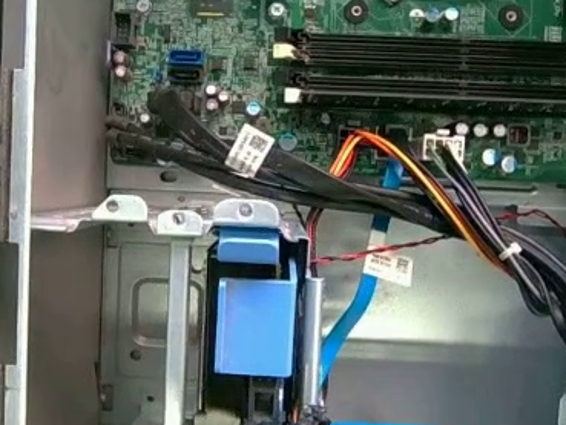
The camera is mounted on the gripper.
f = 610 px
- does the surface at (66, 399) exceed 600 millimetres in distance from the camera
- no
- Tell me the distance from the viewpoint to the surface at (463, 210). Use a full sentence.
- From the viewpoint of this photo, the surface at (463, 210) is 255 millimetres away.
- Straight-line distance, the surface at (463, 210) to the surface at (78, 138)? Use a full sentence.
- The 3D distance between the surface at (463, 210) and the surface at (78, 138) comes to 165 millimetres.
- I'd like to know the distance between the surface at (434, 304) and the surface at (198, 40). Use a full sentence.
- The real-world distance between the surface at (434, 304) and the surface at (198, 40) is approximately 182 millimetres.
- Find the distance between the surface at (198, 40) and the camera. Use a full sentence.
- Relative to the camera, the surface at (198, 40) sits at a depth of 298 millimetres.
